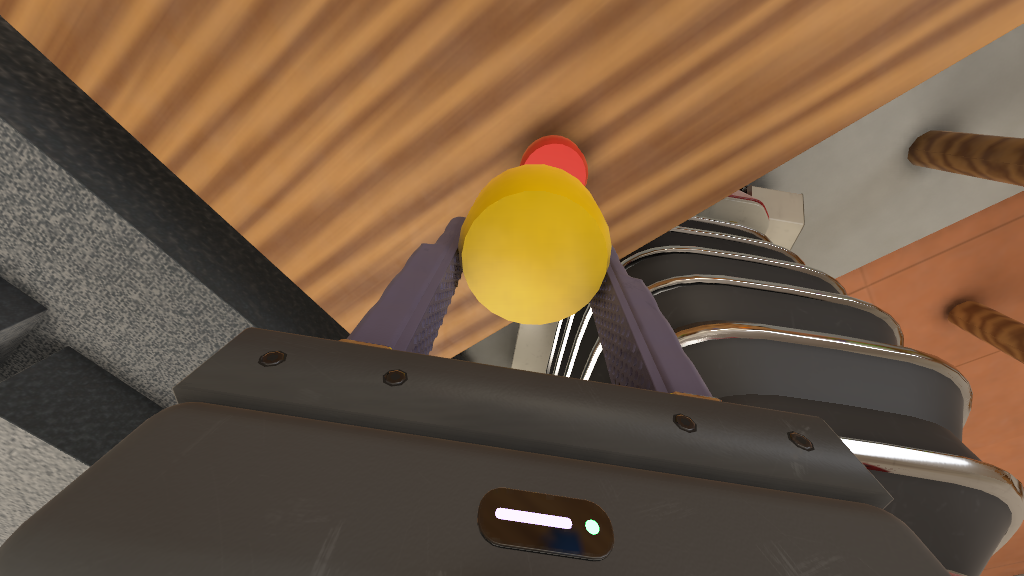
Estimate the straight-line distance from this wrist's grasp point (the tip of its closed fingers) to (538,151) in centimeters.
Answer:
16.8

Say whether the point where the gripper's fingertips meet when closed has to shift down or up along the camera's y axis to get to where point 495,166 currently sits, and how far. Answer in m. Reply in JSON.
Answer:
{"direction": "up", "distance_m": 0.110}

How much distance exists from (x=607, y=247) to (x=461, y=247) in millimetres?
61

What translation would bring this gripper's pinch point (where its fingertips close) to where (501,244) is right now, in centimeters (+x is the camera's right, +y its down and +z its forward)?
(-1.4, 0.4, -5.6)

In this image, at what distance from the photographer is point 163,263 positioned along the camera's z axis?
515 millimetres

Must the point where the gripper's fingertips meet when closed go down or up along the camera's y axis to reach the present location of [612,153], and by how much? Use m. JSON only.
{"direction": "up", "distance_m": 0.119}

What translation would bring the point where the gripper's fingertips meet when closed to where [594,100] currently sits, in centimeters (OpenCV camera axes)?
(7.2, -16.4, 15.6)

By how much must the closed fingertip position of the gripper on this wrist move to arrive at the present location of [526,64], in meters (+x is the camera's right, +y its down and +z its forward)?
(0.004, -0.193, 0.144)

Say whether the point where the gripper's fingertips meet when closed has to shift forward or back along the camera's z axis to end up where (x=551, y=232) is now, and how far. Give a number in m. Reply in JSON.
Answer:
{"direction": "back", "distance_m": 0.060}

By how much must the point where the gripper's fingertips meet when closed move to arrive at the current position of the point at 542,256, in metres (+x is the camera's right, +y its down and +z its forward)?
(0.003, 0.009, -0.055)

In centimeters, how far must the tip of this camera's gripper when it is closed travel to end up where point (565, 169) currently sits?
16.9

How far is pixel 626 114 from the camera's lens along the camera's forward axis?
367mm

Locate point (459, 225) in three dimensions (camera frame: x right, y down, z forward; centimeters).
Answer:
(-2.7, -3.2, 18.6)

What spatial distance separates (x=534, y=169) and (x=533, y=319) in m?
0.067

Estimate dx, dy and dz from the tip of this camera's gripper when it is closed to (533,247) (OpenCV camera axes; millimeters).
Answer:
(-1, 5, -56)

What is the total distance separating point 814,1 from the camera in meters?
0.317

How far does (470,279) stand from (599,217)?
0.197 ft

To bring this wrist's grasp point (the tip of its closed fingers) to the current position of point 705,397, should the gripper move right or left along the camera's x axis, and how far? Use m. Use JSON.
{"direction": "right", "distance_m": 0.041}

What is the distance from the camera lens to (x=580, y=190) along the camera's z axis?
14.9cm

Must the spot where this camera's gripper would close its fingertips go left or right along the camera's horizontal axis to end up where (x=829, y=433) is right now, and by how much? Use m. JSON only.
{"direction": "right", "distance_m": 0.058}
